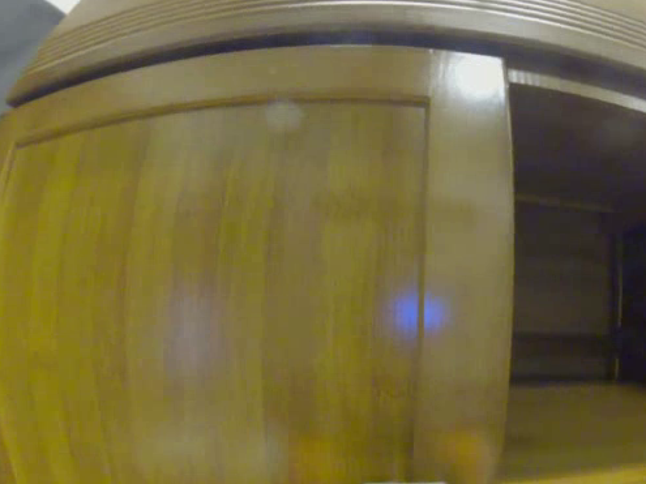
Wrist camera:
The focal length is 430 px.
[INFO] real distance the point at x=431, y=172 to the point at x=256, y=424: 0.136 m
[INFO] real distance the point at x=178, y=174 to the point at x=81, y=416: 0.136 m
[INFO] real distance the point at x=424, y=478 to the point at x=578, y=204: 0.527 m
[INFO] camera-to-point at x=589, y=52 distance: 0.171 m
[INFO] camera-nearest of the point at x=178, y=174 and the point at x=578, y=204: The point at x=178, y=174
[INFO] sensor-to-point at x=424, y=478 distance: 0.137 m
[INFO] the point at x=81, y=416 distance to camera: 0.164 m
